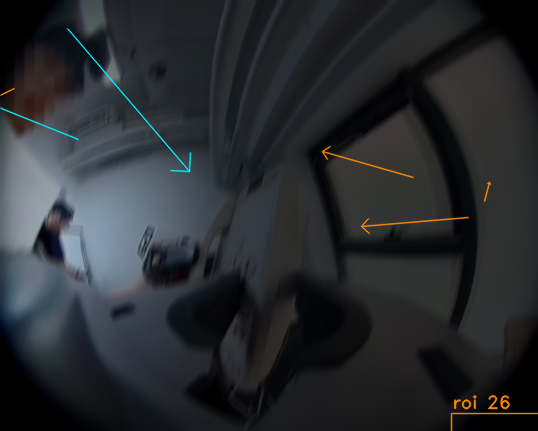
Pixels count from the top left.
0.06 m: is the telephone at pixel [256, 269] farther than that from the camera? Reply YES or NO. YES
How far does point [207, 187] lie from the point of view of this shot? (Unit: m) 1.737 m
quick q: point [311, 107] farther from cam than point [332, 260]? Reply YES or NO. NO
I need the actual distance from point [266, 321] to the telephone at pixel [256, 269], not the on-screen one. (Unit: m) 0.040 m
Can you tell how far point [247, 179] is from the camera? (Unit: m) 1.506 m
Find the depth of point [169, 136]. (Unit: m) 1.353 m
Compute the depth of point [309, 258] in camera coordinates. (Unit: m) 0.928 m
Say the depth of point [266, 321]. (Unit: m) 0.077 m
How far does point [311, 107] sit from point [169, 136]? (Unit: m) 1.852 m
